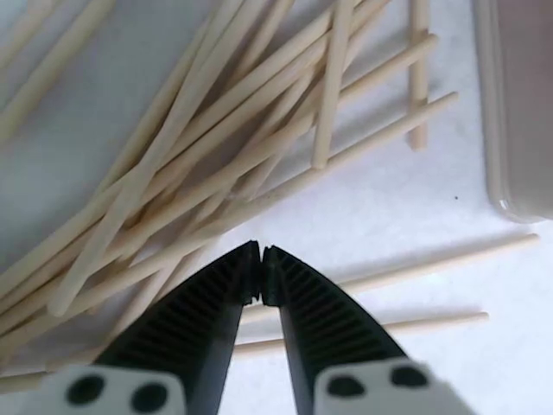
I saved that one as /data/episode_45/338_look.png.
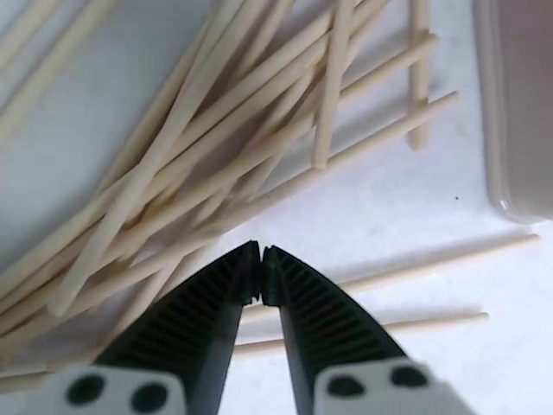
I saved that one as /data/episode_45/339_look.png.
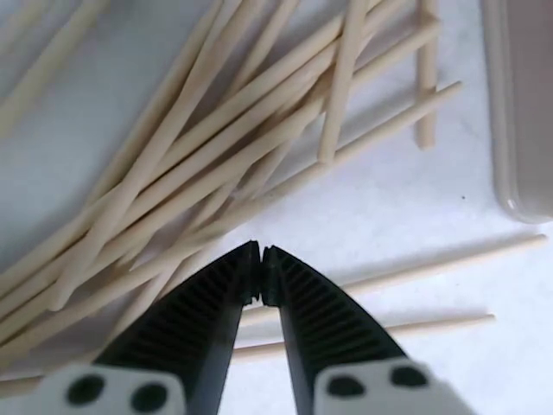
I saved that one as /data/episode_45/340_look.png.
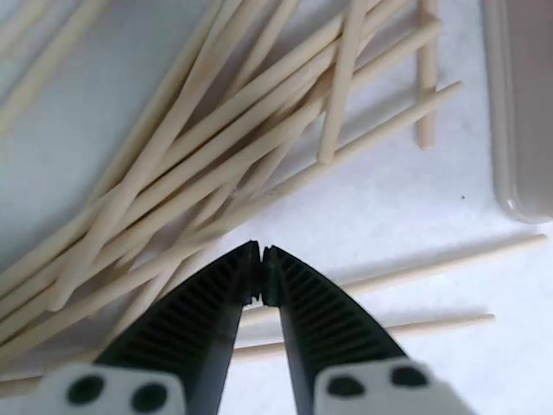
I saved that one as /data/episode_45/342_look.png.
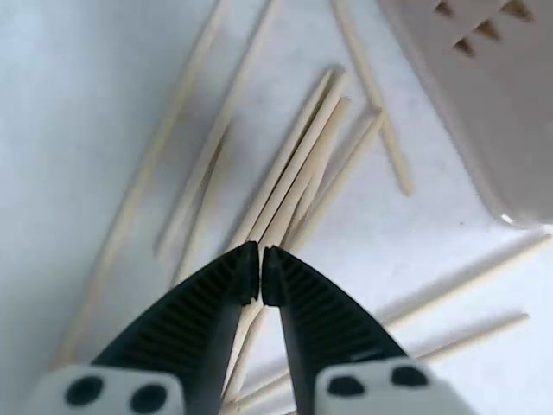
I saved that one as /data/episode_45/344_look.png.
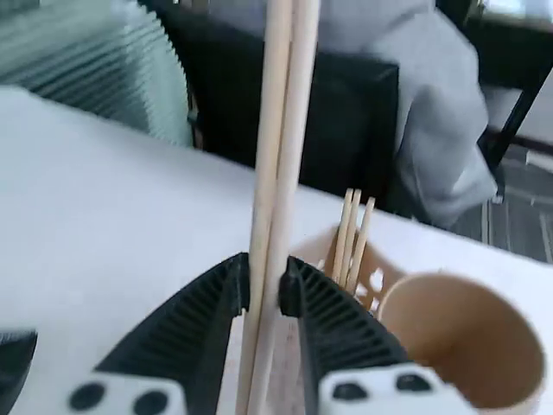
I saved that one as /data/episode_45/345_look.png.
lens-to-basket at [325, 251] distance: 27.1 centimetres
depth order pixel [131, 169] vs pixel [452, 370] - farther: Pixel [131, 169]
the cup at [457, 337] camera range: 22.2 centimetres
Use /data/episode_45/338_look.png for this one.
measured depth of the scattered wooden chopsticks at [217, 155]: 13.8 centimetres
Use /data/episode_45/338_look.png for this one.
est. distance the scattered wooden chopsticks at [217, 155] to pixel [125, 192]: 3.3 centimetres
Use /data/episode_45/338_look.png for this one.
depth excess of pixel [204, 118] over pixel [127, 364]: 4.7 centimetres
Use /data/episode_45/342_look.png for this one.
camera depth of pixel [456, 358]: 16.8 centimetres
